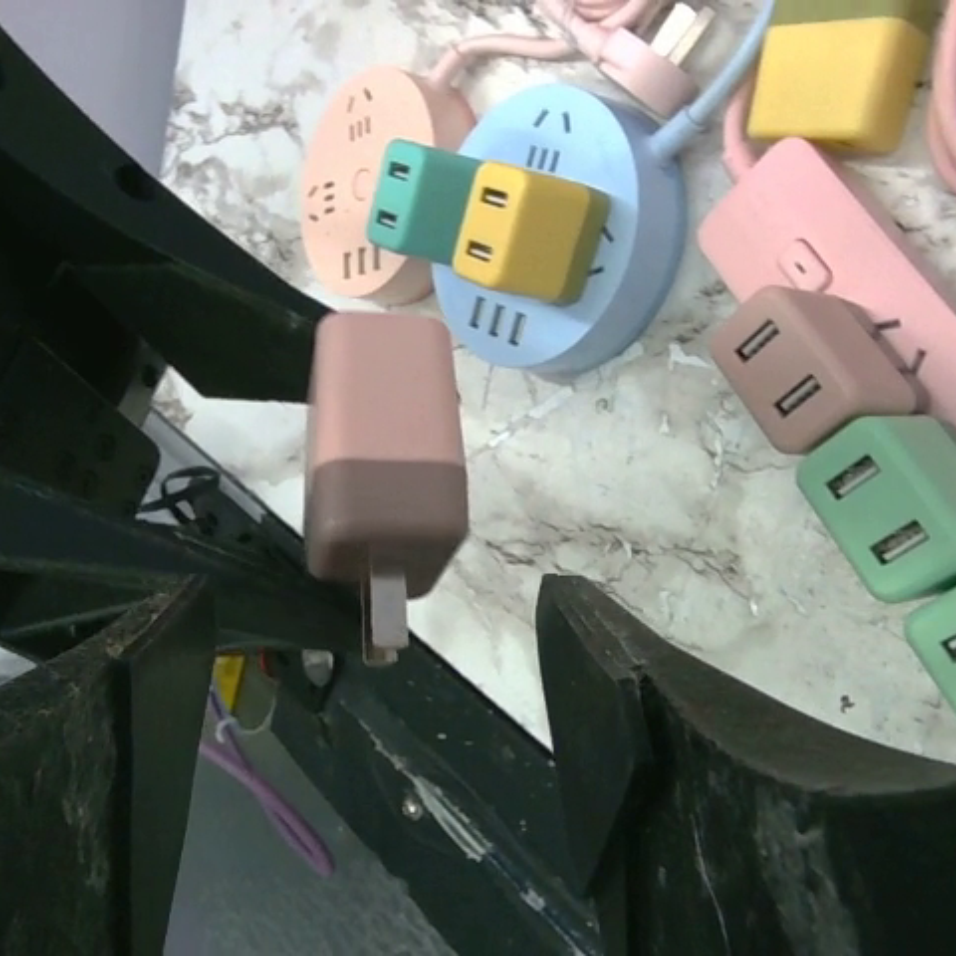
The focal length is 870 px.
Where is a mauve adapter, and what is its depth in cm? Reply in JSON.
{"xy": [801, 367], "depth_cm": 20.8}
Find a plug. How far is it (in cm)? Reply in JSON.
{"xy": [383, 451], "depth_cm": 14.8}
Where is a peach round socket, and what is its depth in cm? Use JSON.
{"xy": [347, 188], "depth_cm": 42.3}
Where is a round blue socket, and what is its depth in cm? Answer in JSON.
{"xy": [540, 337], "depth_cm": 33.0}
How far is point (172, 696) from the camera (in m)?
0.118
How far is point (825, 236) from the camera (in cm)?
24.8
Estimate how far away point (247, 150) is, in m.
0.551
